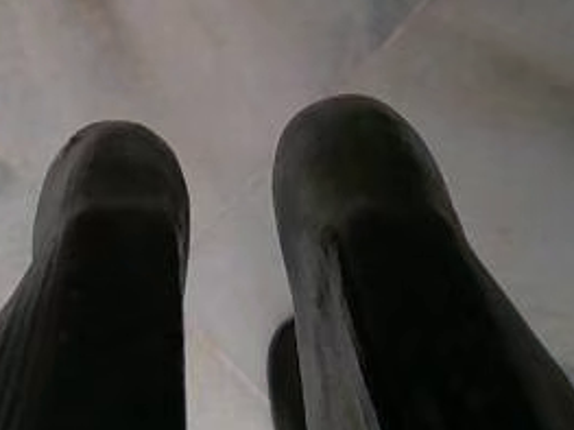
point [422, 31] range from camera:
26.2 in
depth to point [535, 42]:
26.3 in
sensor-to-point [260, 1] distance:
26.1 in
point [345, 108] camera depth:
3.9 in
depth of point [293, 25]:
26.1 in
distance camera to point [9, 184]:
26.0 in
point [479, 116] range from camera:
26.3 in
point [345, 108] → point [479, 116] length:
23.1 in
